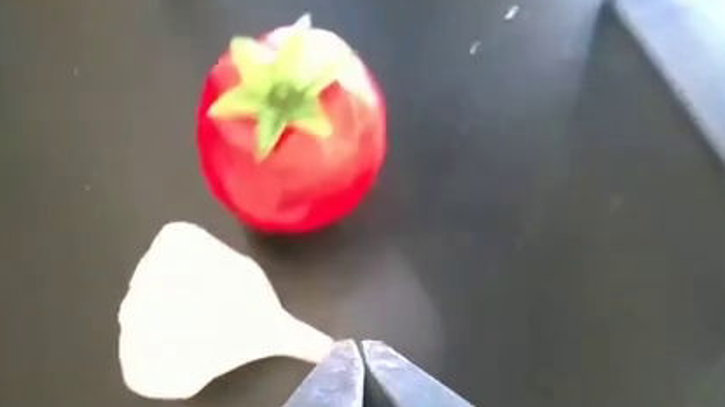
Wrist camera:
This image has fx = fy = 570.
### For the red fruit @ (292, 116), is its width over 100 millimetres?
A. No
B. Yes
A

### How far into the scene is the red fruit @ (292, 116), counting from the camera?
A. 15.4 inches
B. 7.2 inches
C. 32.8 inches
B

